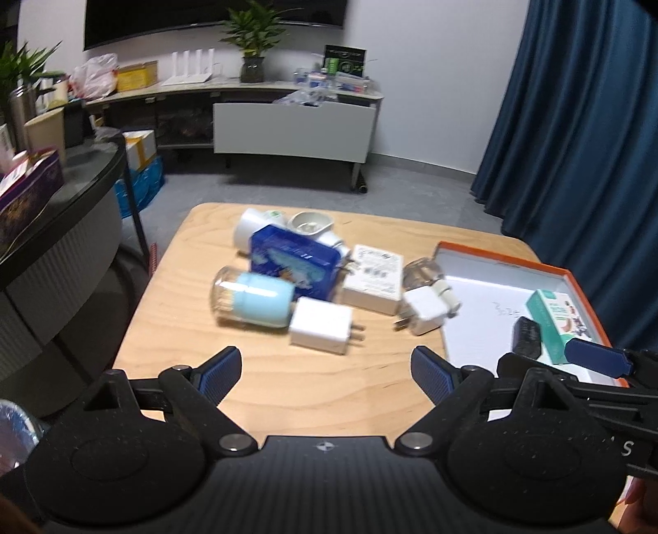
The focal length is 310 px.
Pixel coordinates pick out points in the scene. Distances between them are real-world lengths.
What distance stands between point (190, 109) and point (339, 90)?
1.991 feet

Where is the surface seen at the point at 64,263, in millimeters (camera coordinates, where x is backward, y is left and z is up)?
(-346, 409, 29)

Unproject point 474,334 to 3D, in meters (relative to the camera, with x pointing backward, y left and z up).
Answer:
(-0.296, -0.156, -0.056)

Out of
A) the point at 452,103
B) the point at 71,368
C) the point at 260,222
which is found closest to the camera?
the point at 260,222

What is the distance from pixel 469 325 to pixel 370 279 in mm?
120

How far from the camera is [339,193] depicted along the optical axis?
1.266 meters

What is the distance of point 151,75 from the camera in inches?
39.12

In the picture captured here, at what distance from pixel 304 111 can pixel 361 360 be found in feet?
3.149

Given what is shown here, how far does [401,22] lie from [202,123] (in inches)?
40.12

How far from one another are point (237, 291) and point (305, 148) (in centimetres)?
94.1

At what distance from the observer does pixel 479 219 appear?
1.320m

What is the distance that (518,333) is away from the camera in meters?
0.283

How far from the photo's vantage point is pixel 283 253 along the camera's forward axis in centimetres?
27.2

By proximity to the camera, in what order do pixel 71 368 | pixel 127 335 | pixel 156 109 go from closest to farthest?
pixel 127 335, pixel 71 368, pixel 156 109

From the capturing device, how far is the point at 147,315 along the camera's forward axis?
0.852ft

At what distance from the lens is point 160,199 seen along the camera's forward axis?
1075mm

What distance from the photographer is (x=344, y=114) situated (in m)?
0.961

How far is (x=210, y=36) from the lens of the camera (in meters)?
0.986

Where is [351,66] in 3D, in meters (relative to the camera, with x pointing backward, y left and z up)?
(-1.111, -0.105, 0.949)

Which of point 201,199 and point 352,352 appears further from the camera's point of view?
point 201,199

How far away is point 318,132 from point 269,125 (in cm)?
17.7

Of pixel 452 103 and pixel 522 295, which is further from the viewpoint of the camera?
pixel 452 103

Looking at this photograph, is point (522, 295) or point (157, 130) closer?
point (522, 295)
